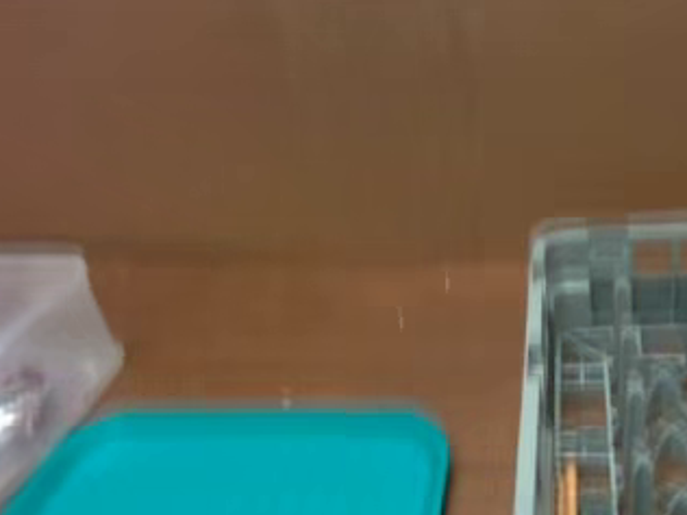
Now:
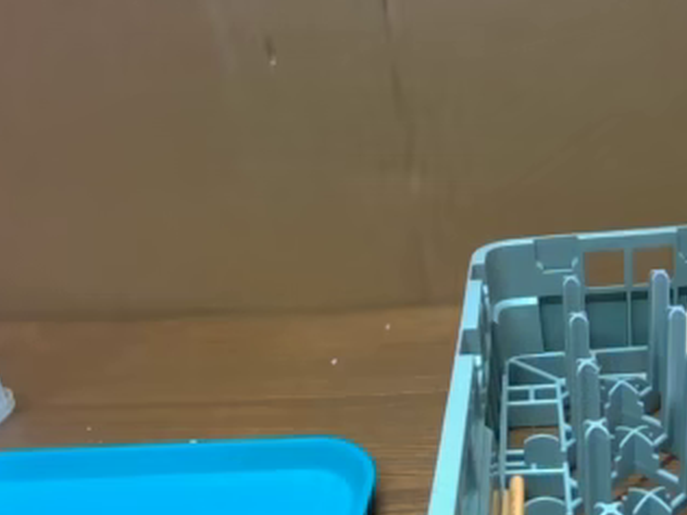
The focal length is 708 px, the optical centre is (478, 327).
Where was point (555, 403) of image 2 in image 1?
[603, 383]
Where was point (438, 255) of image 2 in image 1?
[493, 215]
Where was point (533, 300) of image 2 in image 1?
[585, 285]
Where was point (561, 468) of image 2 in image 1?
[608, 453]
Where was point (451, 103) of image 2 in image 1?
[510, 76]
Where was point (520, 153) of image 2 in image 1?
[575, 124]
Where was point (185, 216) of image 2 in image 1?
[256, 174]
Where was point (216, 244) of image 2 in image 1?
[285, 200]
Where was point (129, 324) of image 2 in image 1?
[208, 269]
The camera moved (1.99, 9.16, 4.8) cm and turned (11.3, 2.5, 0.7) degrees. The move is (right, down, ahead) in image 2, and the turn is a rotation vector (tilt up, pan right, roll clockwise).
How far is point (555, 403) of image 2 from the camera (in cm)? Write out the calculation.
In image 1: (603, 383)
Lens distortion: small
With the camera's turn undone = (603, 383) rotated by (-11.3, -2.5, -0.7) degrees = (577, 525)
Shift in y = 525 − 403 = 122 px
Pixels from centre = 525 − 327 = 198 px
Depth = (focal length × move down − pixels from centre × move ahead) / shift = (708 × 9.16 − 198 × 4.8) / 122 = (6485.28 − 950.4) / 122 = 5534.88 / 122 = 45.4 cm
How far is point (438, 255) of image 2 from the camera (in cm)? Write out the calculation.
In image 1: (493, 215)
Lens distortion: small
With the camera's turn undone = (493, 215) rotated by (-11.3, -2.5, -0.7) degrees = (462, 356)
Shift in y = 356 − 255 = 101 px
Pixels from centre = 356 − 327 = 29 px
Depth = (focal length × move down − pixels from centre × move ahead) / shift = (708 × 9.16 − 29 × 4.8) / 101 = (6485.28 − 139.2) / 101 = 6346.08 / 101 = 62.8 cm
